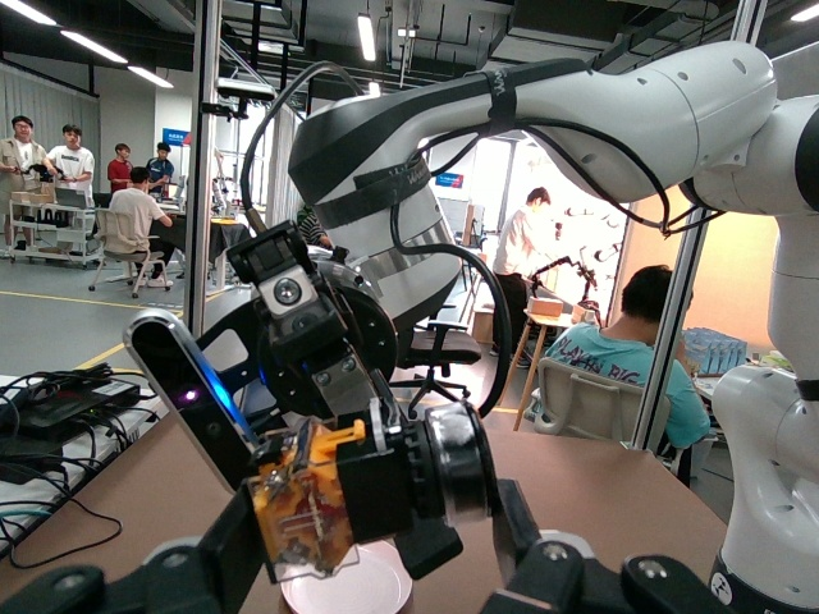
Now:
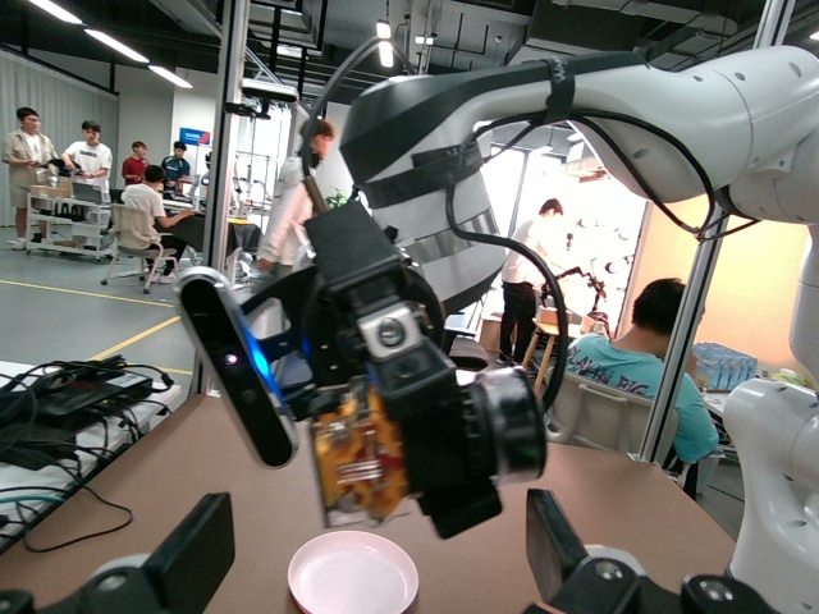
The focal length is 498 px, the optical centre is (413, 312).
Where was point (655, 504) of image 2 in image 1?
[648, 492]
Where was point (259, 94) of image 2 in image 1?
[235, 93]
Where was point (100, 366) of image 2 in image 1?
[85, 375]
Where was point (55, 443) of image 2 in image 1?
[41, 455]
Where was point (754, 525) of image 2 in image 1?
[743, 510]
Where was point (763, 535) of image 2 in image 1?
[752, 520]
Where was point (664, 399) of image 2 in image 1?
[654, 388]
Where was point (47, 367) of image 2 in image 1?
[31, 378]
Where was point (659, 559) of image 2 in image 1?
[649, 547]
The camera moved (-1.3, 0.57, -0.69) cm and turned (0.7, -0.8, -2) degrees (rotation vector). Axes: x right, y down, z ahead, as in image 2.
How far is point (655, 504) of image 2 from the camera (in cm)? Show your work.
Same point in image 1: (648, 492)
Lens distortion: small
Without the rotation = (648, 492) rotated by (-0.7, 0.8, 2) degrees = (651, 508)
Parallax in x = 651 - 655 = -4 px, too small to triangulate
Depth: about 108.6 cm
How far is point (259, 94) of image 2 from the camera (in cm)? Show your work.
Same point in image 1: (235, 93)
Lens distortion: small
Without the rotation = (235, 93) rotated by (-0.7, 0.8, 2) degrees = (251, 95)
Parallax in x = 251 - 259 = -8 px, too small to triangulate
Depth: about 109.5 cm
